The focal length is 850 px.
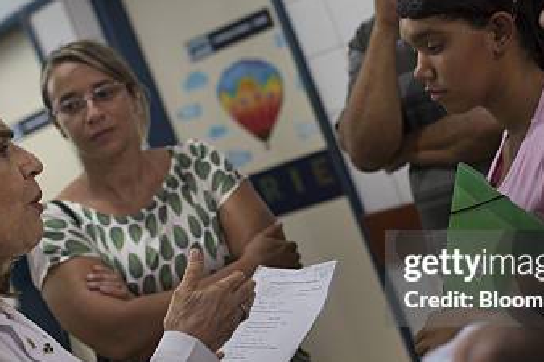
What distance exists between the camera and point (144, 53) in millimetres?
4320

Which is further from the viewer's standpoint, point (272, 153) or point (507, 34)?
point (272, 153)

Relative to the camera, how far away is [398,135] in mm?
2061

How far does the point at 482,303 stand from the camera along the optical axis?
734 mm

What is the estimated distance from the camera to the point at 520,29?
1362 millimetres

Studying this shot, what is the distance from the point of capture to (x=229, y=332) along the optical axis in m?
1.44

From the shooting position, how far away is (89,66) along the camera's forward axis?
2.10 metres

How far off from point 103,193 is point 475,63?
3.38 feet

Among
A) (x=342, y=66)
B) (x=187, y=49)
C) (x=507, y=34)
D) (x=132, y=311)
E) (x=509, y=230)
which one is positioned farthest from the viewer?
(x=187, y=49)

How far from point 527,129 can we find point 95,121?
1107mm

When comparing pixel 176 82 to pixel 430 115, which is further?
pixel 176 82

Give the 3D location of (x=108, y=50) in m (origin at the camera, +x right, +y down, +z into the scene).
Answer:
(-0.41, -0.33, 2.14)

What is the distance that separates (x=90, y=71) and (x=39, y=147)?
278 cm

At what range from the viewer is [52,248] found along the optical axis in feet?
6.15

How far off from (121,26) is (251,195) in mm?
2530

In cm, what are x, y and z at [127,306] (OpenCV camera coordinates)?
(-30, 26, 180)

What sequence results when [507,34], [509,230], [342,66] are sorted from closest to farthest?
[509,230] → [507,34] → [342,66]

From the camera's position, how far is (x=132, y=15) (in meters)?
4.34

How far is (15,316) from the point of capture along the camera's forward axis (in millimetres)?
1490

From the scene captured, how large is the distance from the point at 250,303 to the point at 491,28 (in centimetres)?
62

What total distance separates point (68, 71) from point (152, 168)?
0.31m

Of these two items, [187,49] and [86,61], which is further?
[187,49]

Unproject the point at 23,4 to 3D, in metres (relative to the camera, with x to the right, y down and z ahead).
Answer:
(-1.30, -0.93, 4.49)
